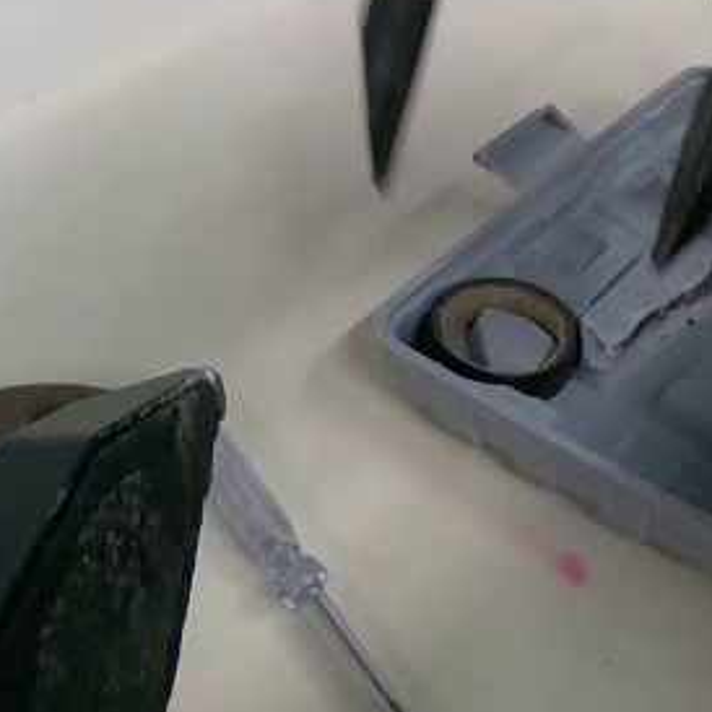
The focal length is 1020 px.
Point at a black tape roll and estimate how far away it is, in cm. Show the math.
Position in the image: (440, 336)
Endpoints: (427, 313), (578, 351)
Size in the image = √((578 - 427)² + (351 - 313)²) = 156 px
Physical size ≈ 4.1 cm
Depth = focal length · physical size / size in the image = 1020 · 4.1 / 156 = 26.8 cm
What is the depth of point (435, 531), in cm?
23.6
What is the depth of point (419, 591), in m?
0.224
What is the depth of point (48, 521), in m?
0.065
